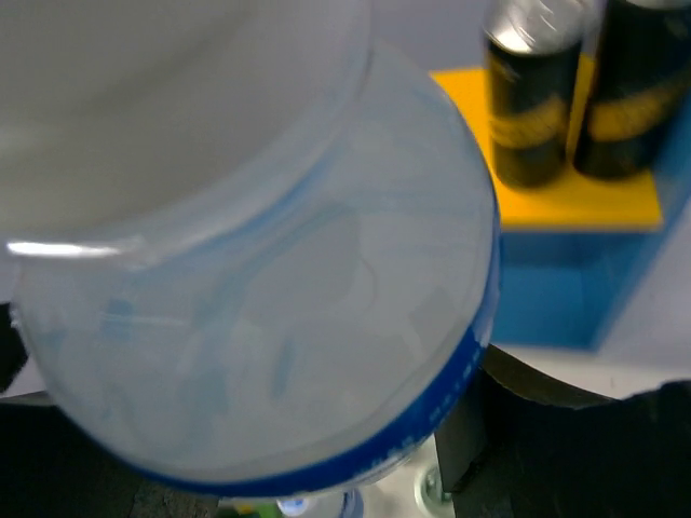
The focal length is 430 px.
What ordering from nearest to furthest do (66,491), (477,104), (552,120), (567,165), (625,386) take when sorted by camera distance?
(66,491) → (552,120) → (567,165) → (477,104) → (625,386)

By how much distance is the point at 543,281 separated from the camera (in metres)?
0.581

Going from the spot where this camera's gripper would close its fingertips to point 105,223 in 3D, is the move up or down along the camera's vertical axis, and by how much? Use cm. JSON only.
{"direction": "up", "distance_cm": 3.6}

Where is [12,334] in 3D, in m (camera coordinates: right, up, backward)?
(-0.253, -0.057, -0.310)

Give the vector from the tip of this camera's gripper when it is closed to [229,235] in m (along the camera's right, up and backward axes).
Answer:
(-0.055, 0.029, -0.056)

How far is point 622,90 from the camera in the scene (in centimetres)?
25.5

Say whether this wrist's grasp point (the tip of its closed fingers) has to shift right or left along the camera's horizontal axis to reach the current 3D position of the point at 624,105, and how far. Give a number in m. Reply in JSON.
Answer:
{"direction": "right", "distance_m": 0.174}

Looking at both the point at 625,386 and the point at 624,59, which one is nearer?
the point at 624,59

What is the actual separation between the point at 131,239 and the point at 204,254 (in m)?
0.042

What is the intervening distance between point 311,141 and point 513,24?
0.126 meters

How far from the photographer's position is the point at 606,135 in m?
0.286

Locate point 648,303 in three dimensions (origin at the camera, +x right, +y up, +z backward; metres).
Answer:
(0.379, -0.061, -0.541)

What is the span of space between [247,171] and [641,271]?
33.9 centimetres

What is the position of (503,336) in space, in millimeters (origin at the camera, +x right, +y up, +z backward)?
(197, -105, -556)

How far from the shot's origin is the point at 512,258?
0.611 metres

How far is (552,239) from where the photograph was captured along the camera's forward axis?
0.613 m

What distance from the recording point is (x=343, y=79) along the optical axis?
0.769 ft

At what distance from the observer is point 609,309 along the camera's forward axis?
17.27 inches

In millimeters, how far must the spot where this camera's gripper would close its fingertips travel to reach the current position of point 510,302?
483

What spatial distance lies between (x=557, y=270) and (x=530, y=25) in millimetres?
433

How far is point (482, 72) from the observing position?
0.433 metres

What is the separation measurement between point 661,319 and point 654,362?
0.058 metres

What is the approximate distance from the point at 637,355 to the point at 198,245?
0.537 m

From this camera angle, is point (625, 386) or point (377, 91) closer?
point (377, 91)

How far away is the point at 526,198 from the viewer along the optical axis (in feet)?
1.127

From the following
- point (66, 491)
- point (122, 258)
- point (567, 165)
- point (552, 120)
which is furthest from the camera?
point (567, 165)

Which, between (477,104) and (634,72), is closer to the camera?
(634,72)
